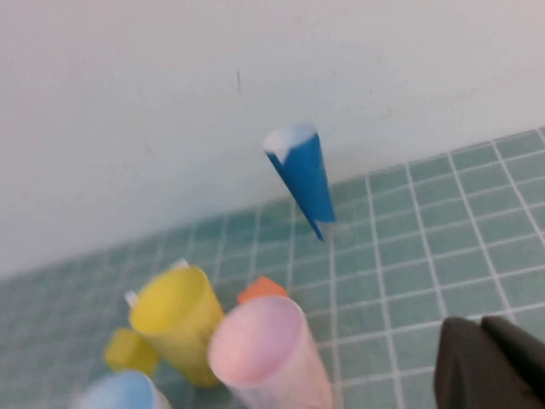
which one closer to camera, the spot at (x=71, y=221) or the spot at (x=160, y=286)? Reply in plain English.
Of the spot at (x=71, y=221) and the spot at (x=160, y=286), the camera is closer to the spot at (x=160, y=286).

How far back from the lens is the spot at (x=456, y=342)? Round it. Reply in plain English.
The distance from the camera to the spot at (x=456, y=342) is 0.10 metres.

Taking depth into account, what's the distance between the spot at (x=160, y=286) and the spot at (x=358, y=385)? Round it. Reply in plain English.
The spot at (x=160, y=286) and the spot at (x=358, y=385) sit about 0.20 metres from each other.

how far away is the spot at (x=18, y=302) from the camera in this shot
Round it. Reply in plain English.
Seen from the camera, the spot at (x=18, y=302) lies at a depth of 0.74 metres.

Kindly provide the distance between the spot at (x=18, y=302) and the spot at (x=429, y=328). Round it. Reply in plain English.
Taking depth into account, the spot at (x=18, y=302) and the spot at (x=429, y=328) are 0.58 metres apart.

Give me the direct distance from the spot at (x=456, y=342) to the spot at (x=300, y=81). Round it. Reply in plain English.
A string stretched from the spot at (x=456, y=342) to the spot at (x=300, y=81) would measure 0.52 metres.

The spot at (x=300, y=81) — depth? Round it. Reply in plain English.
Measured from the camera, the spot at (x=300, y=81) is 0.59 metres away.

Estimate depth: the spot at (x=429, y=328). Round it. Reply in plain English.
From the viewpoint of this photo, the spot at (x=429, y=328) is 0.44 metres away.

